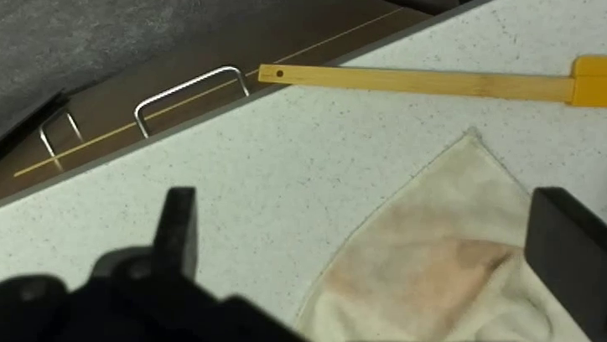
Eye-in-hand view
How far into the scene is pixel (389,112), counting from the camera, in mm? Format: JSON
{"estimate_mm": 454}
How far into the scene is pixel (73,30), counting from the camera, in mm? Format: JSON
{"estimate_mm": 1215}
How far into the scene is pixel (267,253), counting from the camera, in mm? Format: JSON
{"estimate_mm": 488}
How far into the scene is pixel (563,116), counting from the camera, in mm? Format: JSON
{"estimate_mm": 469}
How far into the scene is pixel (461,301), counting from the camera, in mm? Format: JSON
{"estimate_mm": 513}
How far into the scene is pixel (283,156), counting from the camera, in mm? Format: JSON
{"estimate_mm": 459}
